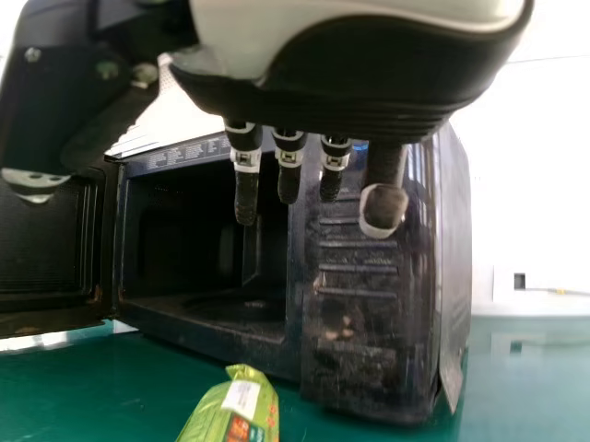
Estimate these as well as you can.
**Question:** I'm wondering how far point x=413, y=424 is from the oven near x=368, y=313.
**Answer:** 94 mm

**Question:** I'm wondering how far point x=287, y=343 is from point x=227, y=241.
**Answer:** 416 mm

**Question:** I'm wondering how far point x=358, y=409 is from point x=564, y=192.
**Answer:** 679 mm

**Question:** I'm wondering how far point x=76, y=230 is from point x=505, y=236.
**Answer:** 809 mm

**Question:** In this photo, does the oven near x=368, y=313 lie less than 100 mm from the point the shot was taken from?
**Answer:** No

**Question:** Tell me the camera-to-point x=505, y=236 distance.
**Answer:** 705 mm

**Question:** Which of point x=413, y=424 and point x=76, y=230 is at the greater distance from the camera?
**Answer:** Point x=76, y=230

